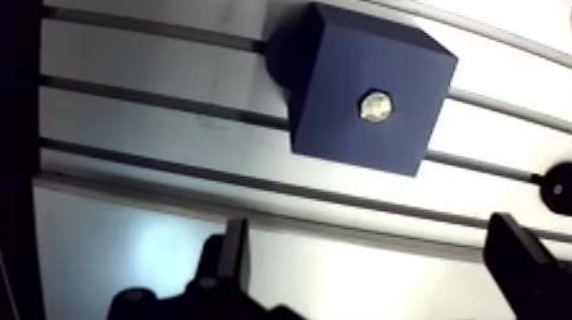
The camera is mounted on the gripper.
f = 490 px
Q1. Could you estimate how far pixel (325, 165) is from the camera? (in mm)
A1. 353 millimeters.

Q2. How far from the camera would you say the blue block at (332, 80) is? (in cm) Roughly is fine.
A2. 25 centimeters.

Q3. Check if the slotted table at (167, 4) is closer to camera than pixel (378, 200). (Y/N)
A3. Y.

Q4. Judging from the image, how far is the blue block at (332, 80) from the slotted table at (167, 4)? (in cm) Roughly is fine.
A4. 12 centimeters.

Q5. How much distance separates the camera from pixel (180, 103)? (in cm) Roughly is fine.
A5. 33 centimeters.

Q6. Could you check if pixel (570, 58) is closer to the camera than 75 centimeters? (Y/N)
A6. Y.

